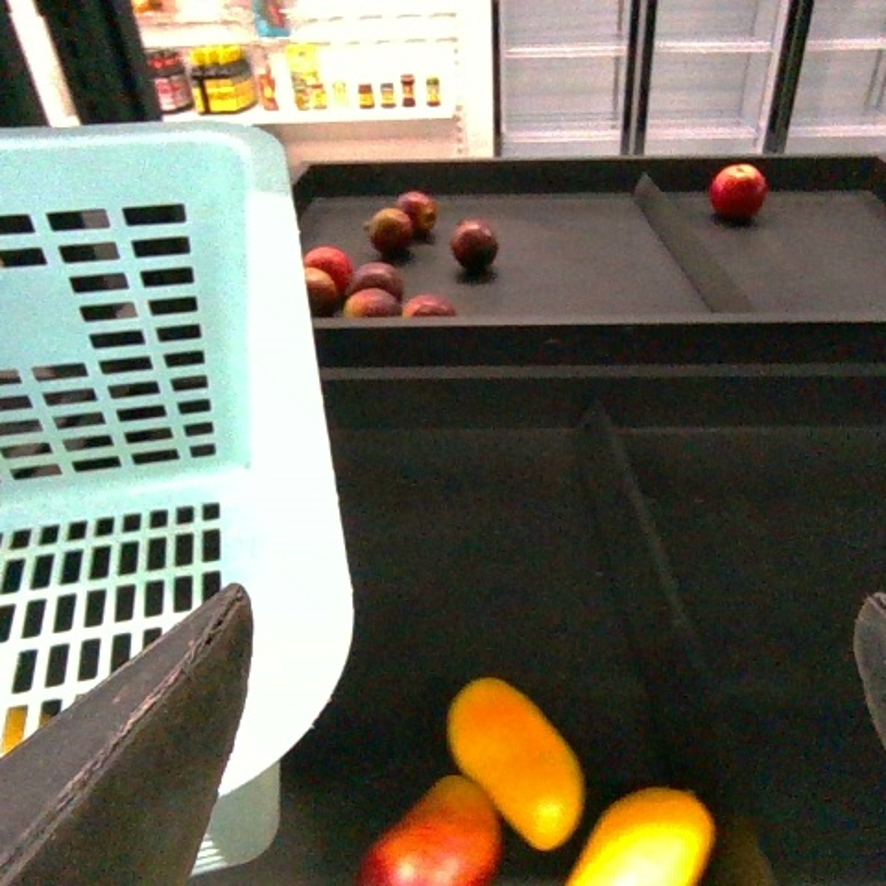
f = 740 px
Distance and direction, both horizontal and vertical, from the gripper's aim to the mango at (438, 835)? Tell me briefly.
About 4.0 centimetres to the left and 33.1 centimetres down.
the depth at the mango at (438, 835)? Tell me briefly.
It's 41.9 centimetres away.
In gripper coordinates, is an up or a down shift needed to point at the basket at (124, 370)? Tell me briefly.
It's down.
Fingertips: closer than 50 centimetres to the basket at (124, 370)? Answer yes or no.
Yes
